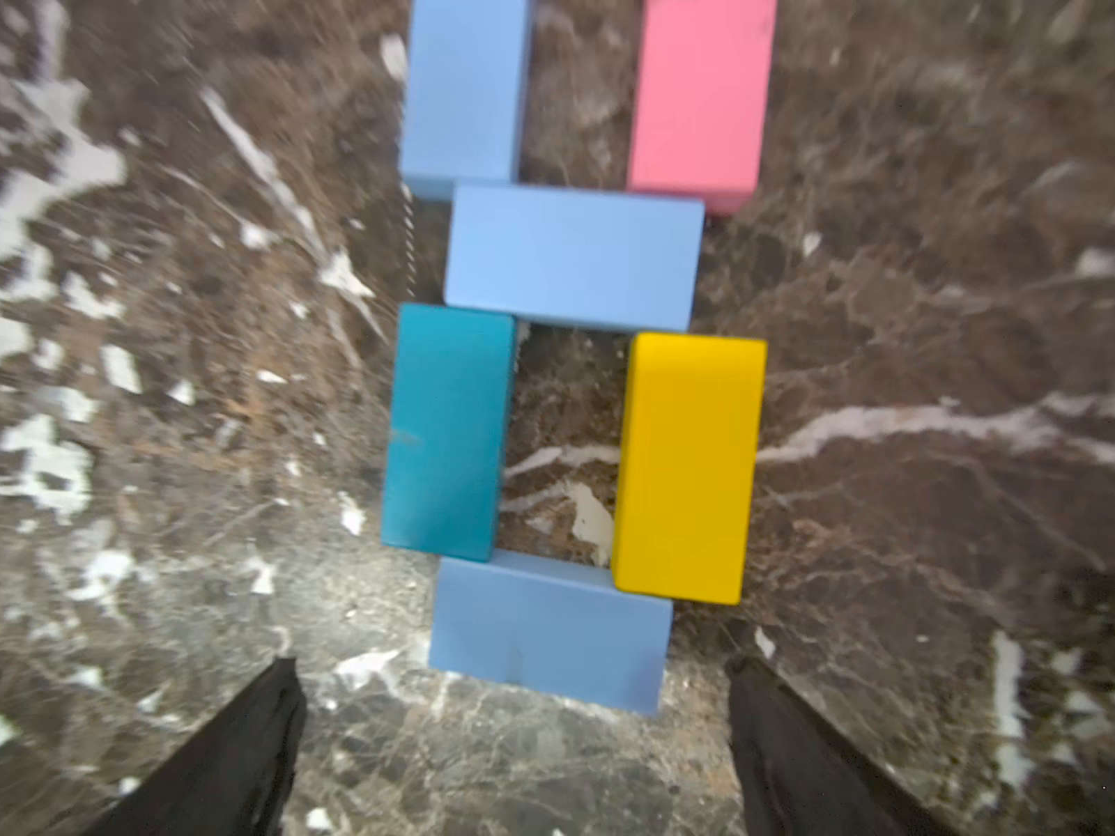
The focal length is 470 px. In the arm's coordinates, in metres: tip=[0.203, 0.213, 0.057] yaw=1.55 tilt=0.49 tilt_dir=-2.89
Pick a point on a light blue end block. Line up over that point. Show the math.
Light blue end block: pixel (548, 637)
Where the gripper would land: (529, 627)
Offset right in the picture ~ 0.005 m
Offset up in the picture ~ -0.003 m
Picture right, in the arm's axes = (cos(yaw), sin(yaw)) = (cos(1.55), sin(1.55)) = (0.021, 1.000)
Picture up, in the arm's axes = (-sin(yaw), cos(yaw)) = (-1.000, 0.021)
Move = offset right * picture right + offset up * picture up = 0.005 * (0.021, 1.000) + (-0.003) * (-1.000, 0.021) = (0.003, 0.005) m
New position = tip + move = (0.203, 0.213) + (0.003, 0.005) = (0.206, 0.218) m
Length of the move = sqrt(0.003**2 + 0.005**2) = 0.006 m
Lined up to begin with (within 0.02 m)? 0.006 < 0.02, so yes
